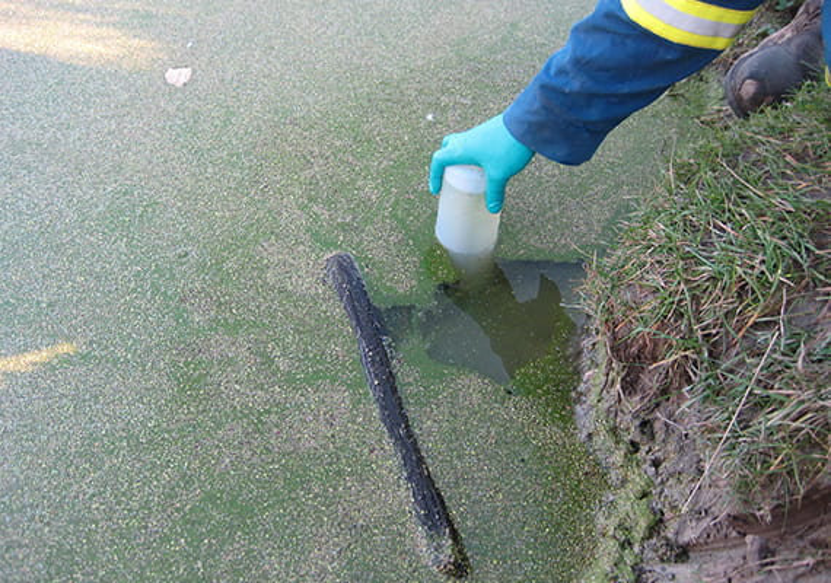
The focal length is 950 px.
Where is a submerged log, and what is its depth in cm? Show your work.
Position in the image: (395, 417)
Edges: (337, 254), (459, 577)
Apparent size = √((459 - 337)² + (577 - 254)²) = 345 px
True size ≈ 43.2 cm
Depth = focal length × true size / apparent size = 950 × 43.2 / 345 = 119.0 cm
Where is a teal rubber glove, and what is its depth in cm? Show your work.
Position in the image: (483, 155)
Edges: (430, 162), (532, 156)
Apparent size = √((532 - 430)² + (162 - 156)²) = 102 px
True size ≈ 13.4 cm
Depth = focal length × true size / apparent size = 950 × 13.4 / 102 = 124.8 cm
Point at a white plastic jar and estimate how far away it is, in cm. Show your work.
Position in the image: (465, 217)
Edges: (459, 165), (473, 268)
Apparent size = √((473 - 459)² + (268 - 165)²) = 104 px
True size ≈ 14.7 cm
Depth = focal length × true size / apparent size = 950 × 14.7 / 104 = 134.3 cm
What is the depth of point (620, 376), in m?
1.16
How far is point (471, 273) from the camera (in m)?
1.37
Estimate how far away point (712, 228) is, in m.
1.12
